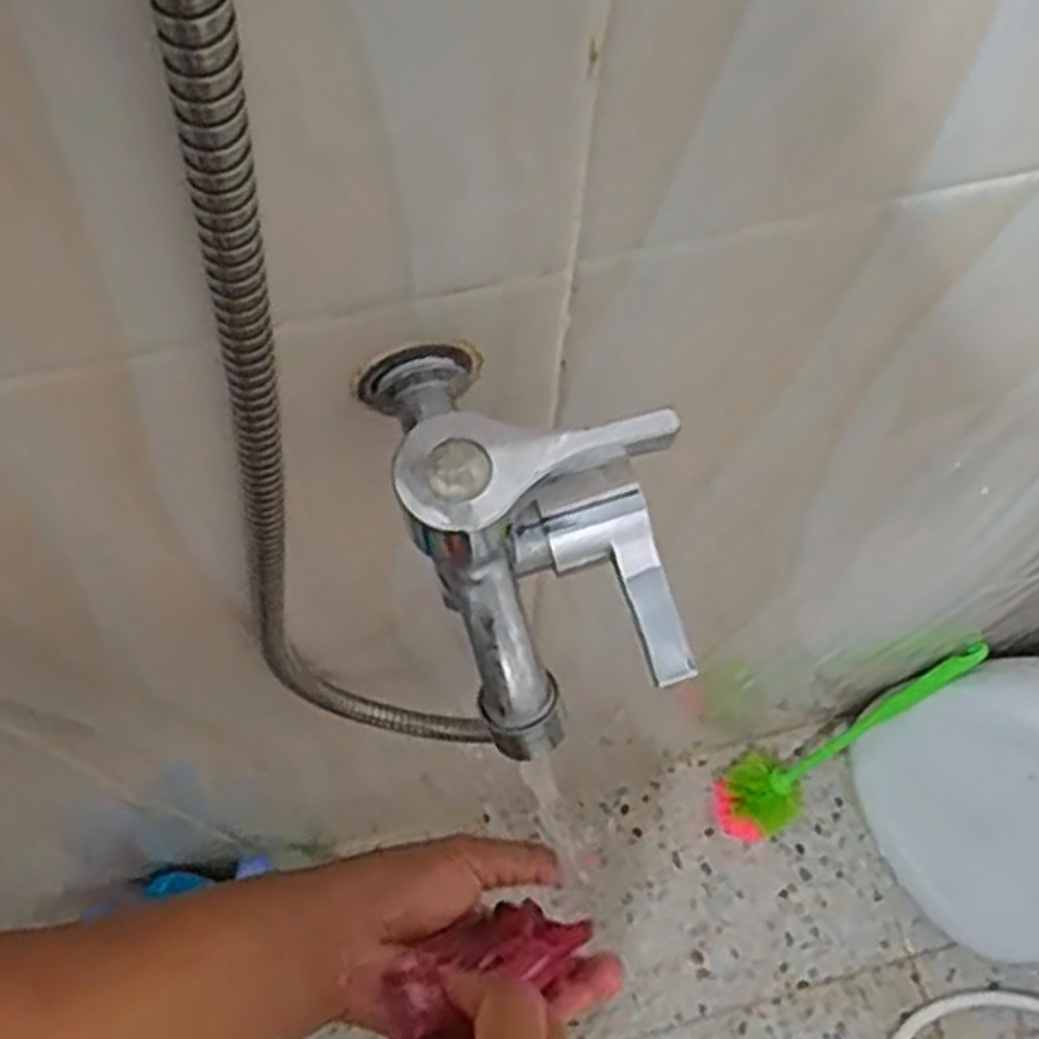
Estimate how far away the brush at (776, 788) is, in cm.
109.6
